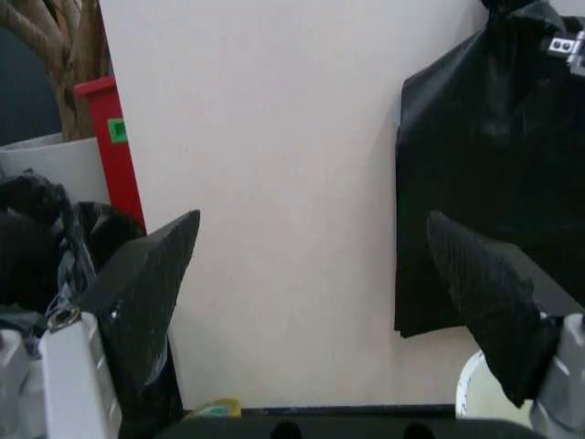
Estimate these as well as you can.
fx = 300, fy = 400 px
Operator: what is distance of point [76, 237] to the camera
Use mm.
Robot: 589
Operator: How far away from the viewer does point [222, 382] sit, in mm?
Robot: 626
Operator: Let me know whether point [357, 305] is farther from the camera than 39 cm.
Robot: yes
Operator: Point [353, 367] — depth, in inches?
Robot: 23.3
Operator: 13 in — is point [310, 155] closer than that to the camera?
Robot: no
